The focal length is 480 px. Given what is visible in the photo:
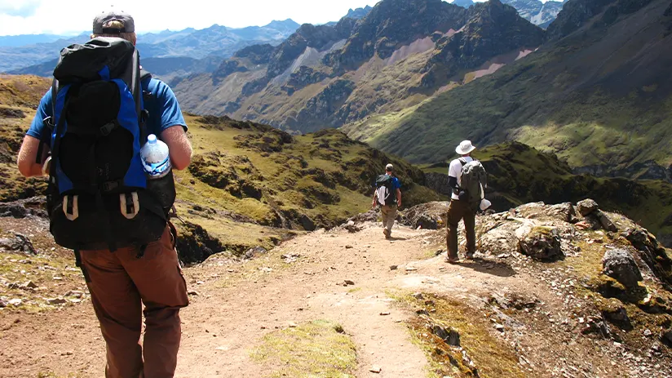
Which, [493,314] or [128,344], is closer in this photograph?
[128,344]

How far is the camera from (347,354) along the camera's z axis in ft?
32.9

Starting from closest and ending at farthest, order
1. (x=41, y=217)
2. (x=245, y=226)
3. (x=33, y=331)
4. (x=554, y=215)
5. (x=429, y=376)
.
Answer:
(x=429, y=376), (x=33, y=331), (x=554, y=215), (x=41, y=217), (x=245, y=226)

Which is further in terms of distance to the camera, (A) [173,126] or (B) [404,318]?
(B) [404,318]

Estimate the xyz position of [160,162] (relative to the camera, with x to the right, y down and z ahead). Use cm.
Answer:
(-219, -32, 595)

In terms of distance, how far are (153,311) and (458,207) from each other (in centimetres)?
1414

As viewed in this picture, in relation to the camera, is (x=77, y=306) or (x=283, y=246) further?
(x=283, y=246)

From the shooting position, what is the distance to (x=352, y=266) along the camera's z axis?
21.0 m

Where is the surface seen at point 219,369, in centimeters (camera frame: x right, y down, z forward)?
(-212, 329, 872)

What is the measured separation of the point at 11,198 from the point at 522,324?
49.3 meters

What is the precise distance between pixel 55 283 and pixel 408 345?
437 inches

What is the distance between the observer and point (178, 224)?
1553 inches

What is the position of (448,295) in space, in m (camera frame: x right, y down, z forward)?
(3.52, 3.35, 14.98)

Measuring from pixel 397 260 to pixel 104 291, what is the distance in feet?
55.7

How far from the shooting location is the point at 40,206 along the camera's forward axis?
2994cm

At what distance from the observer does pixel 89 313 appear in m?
12.9

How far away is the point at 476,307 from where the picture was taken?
1455cm

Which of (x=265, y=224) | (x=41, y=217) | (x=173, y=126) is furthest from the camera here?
(x=265, y=224)

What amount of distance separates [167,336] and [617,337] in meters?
14.5

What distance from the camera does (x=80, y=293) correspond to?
14.4 metres

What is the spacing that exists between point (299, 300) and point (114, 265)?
9.60 meters

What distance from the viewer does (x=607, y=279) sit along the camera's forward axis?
658 inches

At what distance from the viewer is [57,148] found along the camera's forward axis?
18.9 feet
